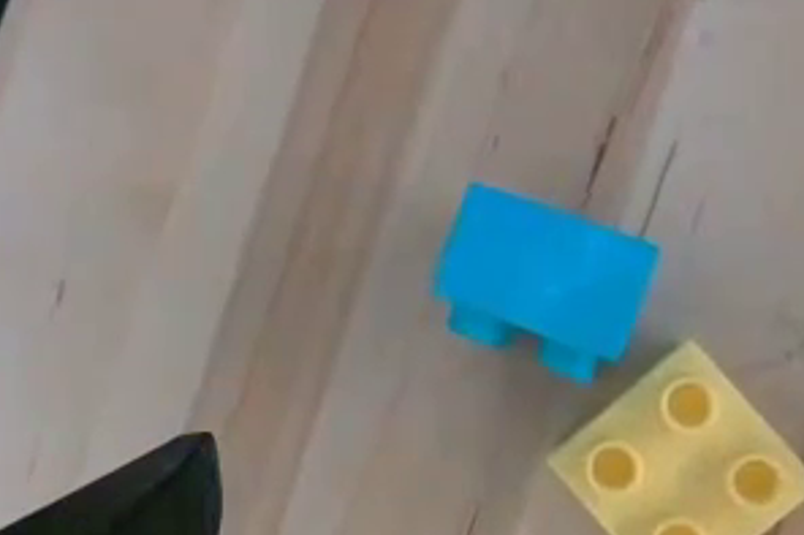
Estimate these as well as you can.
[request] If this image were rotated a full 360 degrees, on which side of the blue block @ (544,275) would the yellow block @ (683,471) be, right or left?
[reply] Right.
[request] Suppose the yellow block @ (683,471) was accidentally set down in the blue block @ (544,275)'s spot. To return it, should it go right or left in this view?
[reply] Right.
